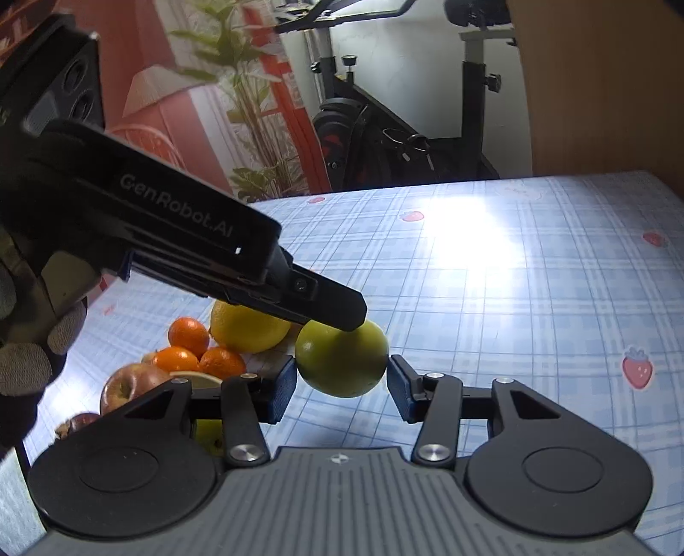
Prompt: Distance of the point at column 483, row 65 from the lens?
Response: The depth of the point at column 483, row 65 is 24 inches.

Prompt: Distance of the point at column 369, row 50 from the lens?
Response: The depth of the point at column 369, row 50 is 42 inches.

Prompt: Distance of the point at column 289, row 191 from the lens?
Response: The depth of the point at column 289, row 191 is 44 inches.

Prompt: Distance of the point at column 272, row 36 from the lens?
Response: The depth of the point at column 272, row 36 is 34 inches.

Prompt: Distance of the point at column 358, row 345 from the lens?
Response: The depth of the point at column 358, row 345 is 5 inches.

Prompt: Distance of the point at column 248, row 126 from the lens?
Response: The depth of the point at column 248, row 126 is 37 inches.

